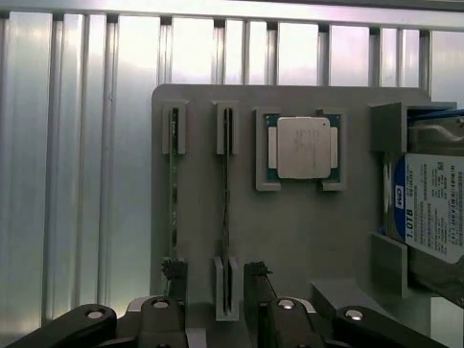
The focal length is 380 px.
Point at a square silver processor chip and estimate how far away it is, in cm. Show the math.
Position in the image: (304, 137)
Edges: (304, 117), (304, 178)
Size in pixels = 178 - 117 = 61 px
Actual size: about 4.2 cm
Depth = focal length * actual size / size in pixels = 380 * 4.2 / 61 = 26.2 cm
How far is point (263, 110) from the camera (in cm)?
26.4
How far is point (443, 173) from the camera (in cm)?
21.0
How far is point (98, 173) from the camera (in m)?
0.275
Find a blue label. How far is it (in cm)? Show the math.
Position in the image: (400, 171)
Edges: (399, 160), (399, 234)
Size in pixels = 234 - 160 = 74 px
Actual size: about 4.9 cm
Depth = focal length * actual size / size in pixels = 380 * 4.9 / 74 = 25.2 cm
